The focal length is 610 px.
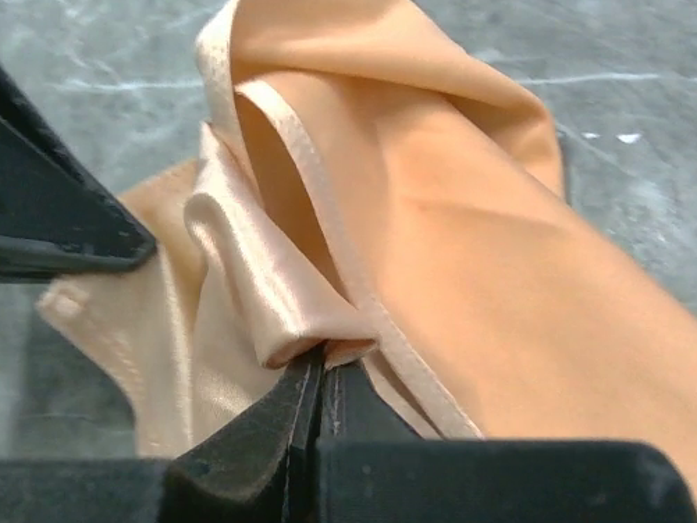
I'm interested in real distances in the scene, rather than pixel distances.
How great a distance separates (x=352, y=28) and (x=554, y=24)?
0.076 m

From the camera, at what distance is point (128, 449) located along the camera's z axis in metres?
0.176

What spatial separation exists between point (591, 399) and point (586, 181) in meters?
0.069

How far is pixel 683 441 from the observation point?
0.419ft

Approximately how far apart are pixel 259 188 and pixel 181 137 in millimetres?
86

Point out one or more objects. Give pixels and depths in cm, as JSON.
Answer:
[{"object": "napkin", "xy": [534, 301], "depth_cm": 14.8}]

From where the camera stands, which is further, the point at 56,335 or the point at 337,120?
the point at 56,335

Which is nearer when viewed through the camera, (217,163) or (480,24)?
(217,163)

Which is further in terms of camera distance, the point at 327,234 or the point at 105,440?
the point at 105,440

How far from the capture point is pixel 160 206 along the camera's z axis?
0.186 m

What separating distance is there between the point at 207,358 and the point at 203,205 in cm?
3.9

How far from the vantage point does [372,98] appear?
17.5 cm

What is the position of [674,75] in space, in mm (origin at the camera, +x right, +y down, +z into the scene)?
(99, -56, 184)

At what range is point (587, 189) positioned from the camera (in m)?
0.174

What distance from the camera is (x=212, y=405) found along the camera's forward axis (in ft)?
0.494

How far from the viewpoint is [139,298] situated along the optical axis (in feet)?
0.565

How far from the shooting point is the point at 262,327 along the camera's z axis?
130 millimetres

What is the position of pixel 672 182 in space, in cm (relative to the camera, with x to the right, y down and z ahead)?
(9.1, -2.2, 16.8)
